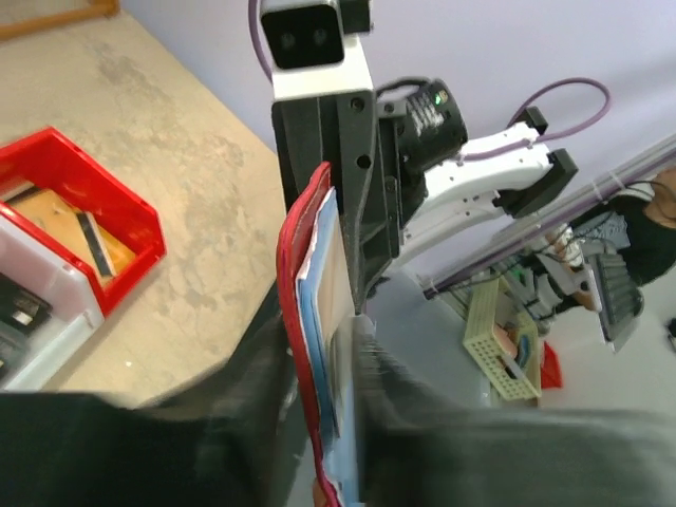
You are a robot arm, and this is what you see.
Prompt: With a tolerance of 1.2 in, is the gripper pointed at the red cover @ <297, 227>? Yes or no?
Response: No.

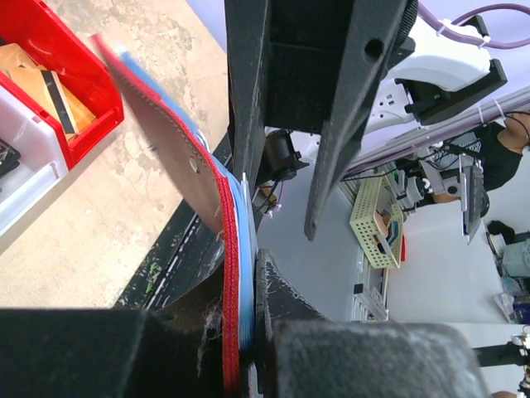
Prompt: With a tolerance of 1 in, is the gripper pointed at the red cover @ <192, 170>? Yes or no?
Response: No.

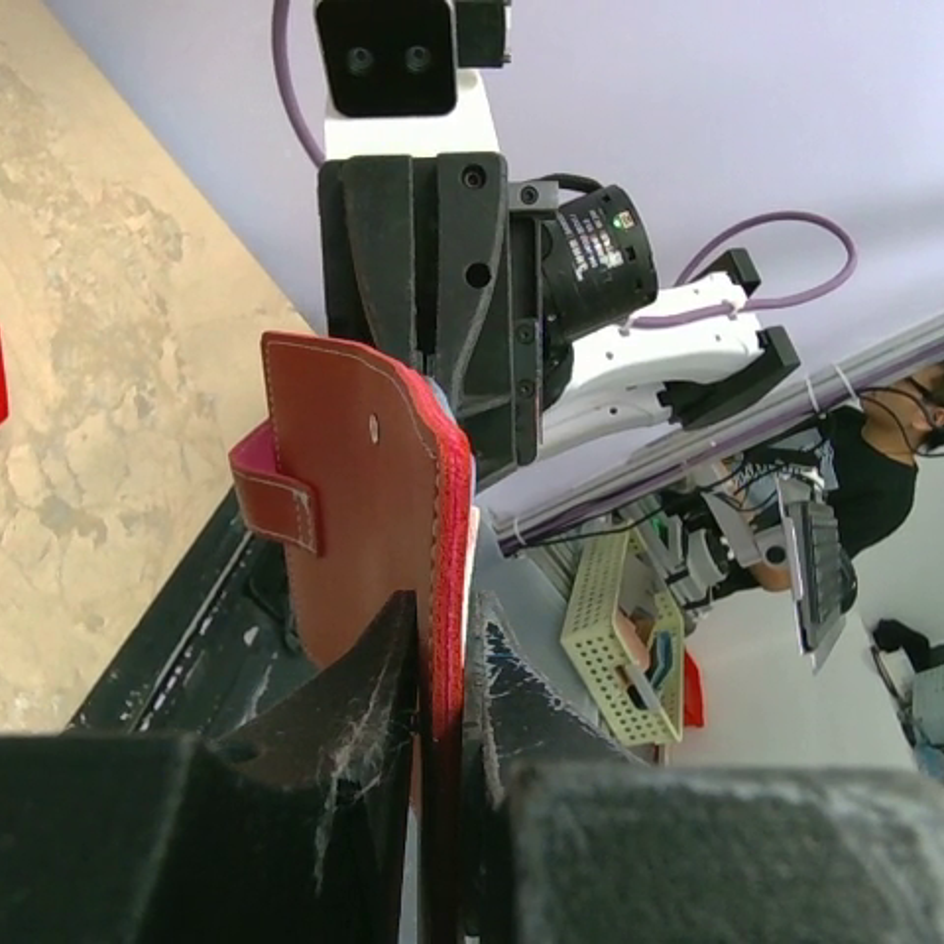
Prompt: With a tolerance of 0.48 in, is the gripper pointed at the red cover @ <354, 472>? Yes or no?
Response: No.

